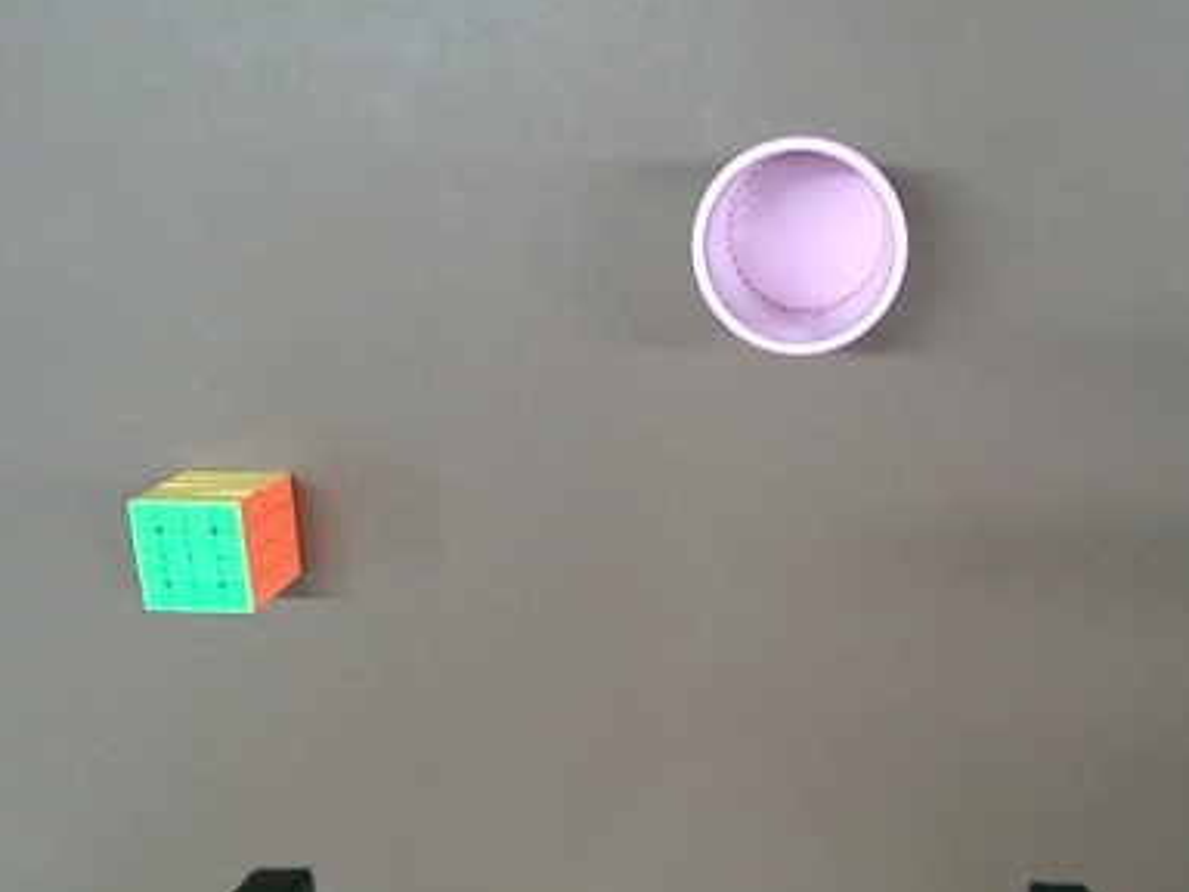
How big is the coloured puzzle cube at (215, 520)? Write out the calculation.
Actual size ≈ 7.3 cm
Endpoints: (215, 472), (215, 611)
Size in pixels = 611 − 472 = 139 px
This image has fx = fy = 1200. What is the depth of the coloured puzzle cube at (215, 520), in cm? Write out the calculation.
Depth = focal length × actual size ÷ size in pixels = 1200 × 7.3 ÷ 139 = 63.0 cm
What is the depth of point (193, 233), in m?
0.62
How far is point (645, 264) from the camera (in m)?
0.60
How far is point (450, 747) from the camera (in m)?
0.69
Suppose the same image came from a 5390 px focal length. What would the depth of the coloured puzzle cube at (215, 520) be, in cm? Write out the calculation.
Depth = focal length × actual size ÷ size in pixels = 5390 × 7.3 ÷ 139 = 283.1 cm
